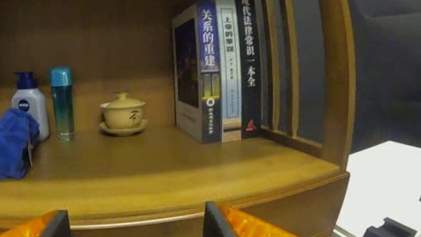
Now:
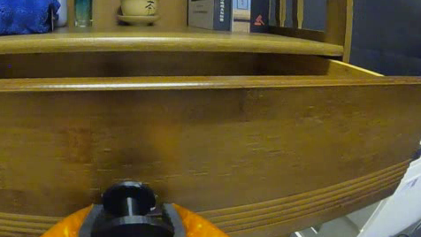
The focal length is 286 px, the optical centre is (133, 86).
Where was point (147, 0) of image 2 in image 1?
[131, 110]
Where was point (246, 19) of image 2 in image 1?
[237, 127]
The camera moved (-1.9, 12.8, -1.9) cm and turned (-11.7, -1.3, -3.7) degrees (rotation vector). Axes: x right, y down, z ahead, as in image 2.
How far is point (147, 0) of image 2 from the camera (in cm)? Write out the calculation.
Match in image 1: (131, 110)
Lens distortion: too large to triangulate
Depth ≈ 53.3 cm
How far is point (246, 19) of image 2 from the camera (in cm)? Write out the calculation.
Match in image 1: (237, 127)
Lens distortion: too large to triangulate
Depth ≈ 44.2 cm
